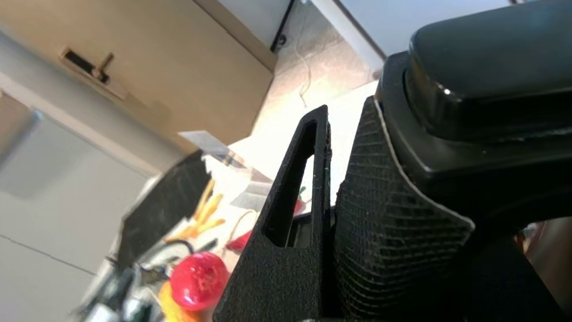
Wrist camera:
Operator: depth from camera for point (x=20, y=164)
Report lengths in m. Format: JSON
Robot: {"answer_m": 1.827}
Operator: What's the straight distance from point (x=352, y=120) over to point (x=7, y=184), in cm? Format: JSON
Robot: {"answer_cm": 170.3}
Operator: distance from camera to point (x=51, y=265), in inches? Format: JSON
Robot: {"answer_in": 72.4}
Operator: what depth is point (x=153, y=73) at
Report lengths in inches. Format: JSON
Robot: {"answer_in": 99.2}
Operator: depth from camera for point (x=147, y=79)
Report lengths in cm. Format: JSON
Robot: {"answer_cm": 248.8}
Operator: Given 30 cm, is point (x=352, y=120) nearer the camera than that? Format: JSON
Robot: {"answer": false}
